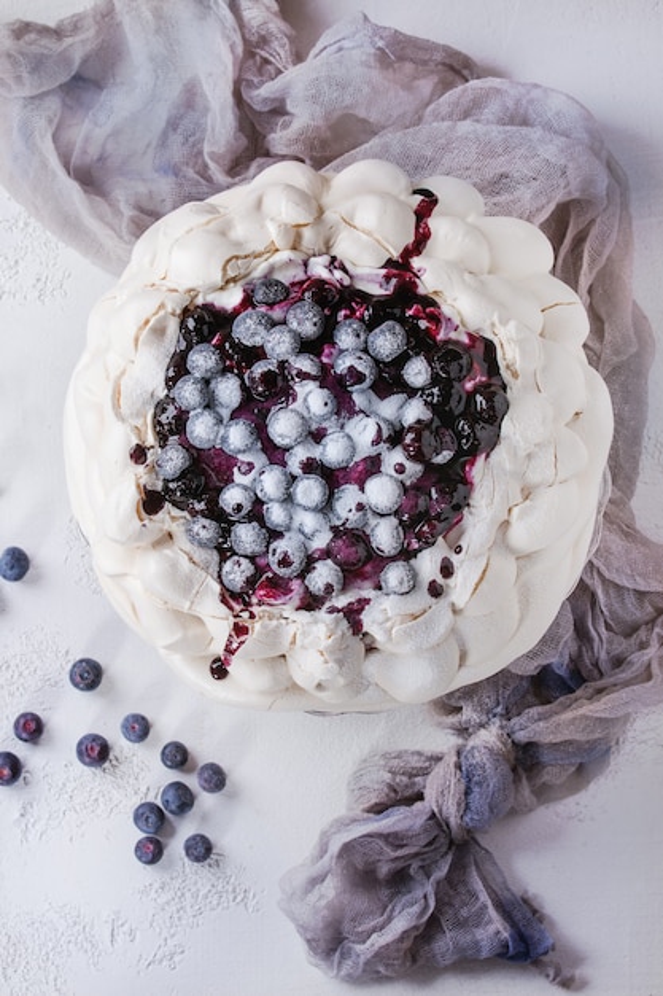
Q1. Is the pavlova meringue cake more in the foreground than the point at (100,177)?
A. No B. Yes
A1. B. Yes

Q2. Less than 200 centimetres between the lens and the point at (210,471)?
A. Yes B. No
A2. A. Yes

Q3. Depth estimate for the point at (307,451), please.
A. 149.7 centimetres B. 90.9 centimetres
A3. B. 90.9 centimetres

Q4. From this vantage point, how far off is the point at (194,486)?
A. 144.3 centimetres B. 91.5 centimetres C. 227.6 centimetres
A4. B. 91.5 centimetres

